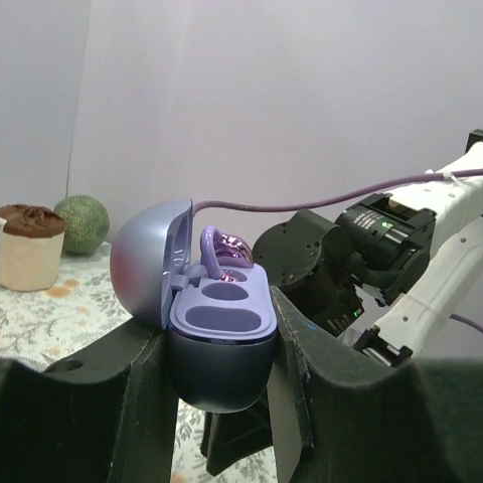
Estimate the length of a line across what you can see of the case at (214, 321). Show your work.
Physical size ≈ 5.4 cm
Edge pixels: (144, 210), (260, 394)
Size in pixels = √((260 - 144)² + (394 - 210)²) = 218 px
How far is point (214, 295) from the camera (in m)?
0.113
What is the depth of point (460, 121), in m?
0.656
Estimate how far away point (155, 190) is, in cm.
90.2
